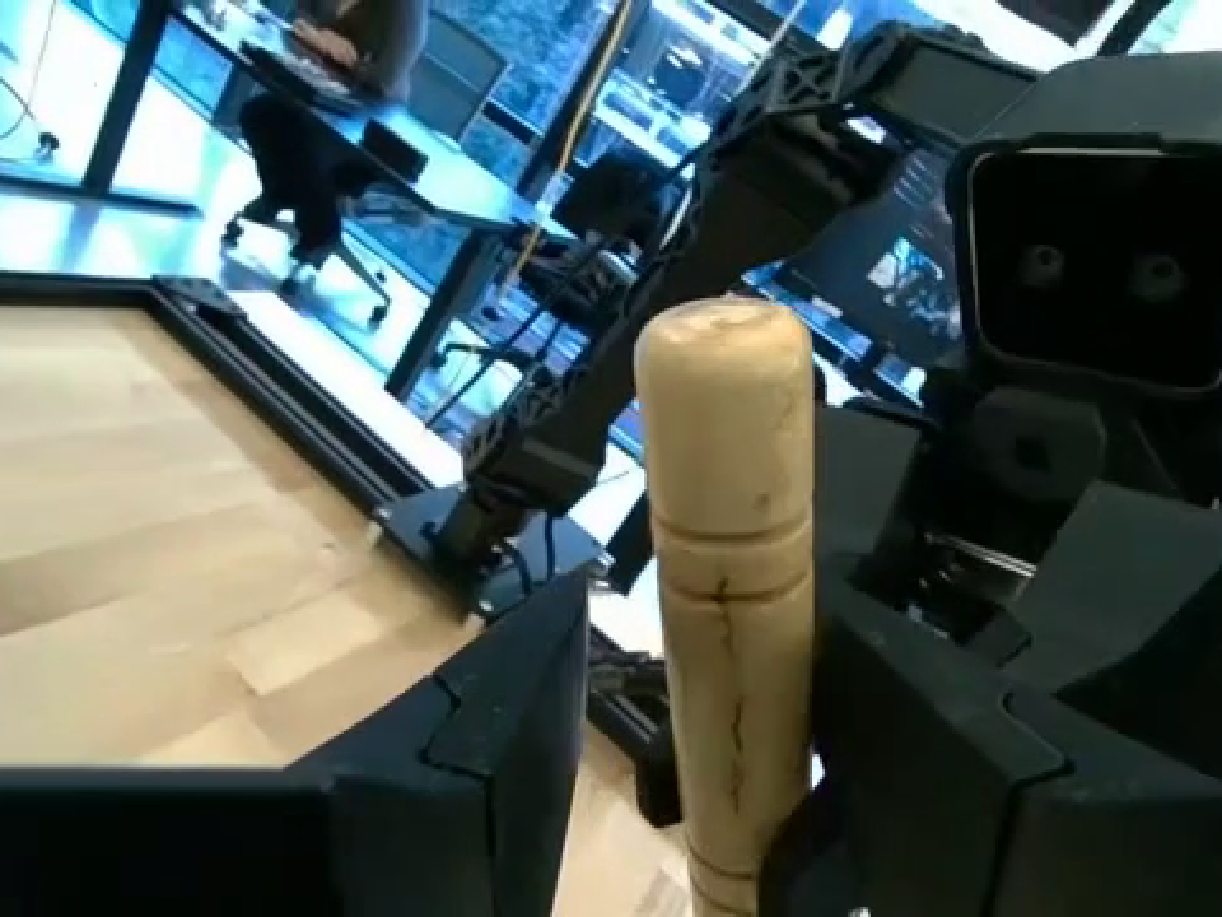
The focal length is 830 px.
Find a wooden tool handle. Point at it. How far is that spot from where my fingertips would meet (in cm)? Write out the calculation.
Where the fingertips would meet: at (692, 610), depth ~ 11.0 cm
Wooden tool handle: at (724, 352), depth ~ 7.3 cm
Ahead = object depth - fingertip depth = 7.3 - 11.0 = -3.7 cm
Right of the fingertips ~ -0.1 cm
Down from the fingertips ~ -2.9 cm
Total distance = sqrt(ahead**2 + right**2 + down**2) = sqrt((-3.7)**2 + (-0.1)**2 + (-2.9)**2) = 4.7 cm
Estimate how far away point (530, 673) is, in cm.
7.5
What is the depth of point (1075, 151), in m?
0.130
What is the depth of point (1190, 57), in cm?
13.6
